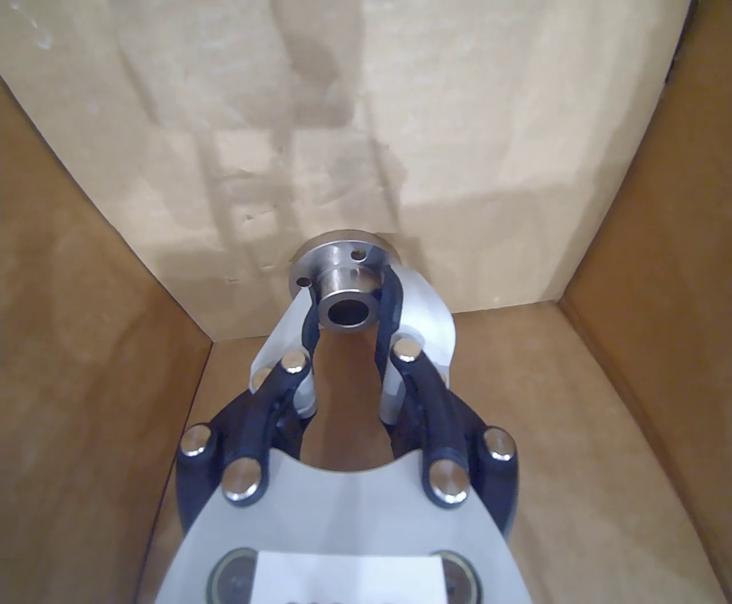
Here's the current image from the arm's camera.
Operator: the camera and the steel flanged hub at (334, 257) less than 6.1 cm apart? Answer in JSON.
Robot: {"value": false}
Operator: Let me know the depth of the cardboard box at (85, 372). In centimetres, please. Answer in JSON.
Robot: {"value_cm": 9.5}
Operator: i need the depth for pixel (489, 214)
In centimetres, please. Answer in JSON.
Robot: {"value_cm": 11.2}
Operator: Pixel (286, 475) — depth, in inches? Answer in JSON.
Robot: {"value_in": 2.3}
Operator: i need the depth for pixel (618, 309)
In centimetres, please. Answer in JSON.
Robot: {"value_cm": 11.6}
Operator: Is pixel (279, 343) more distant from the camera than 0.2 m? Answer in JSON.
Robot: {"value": false}
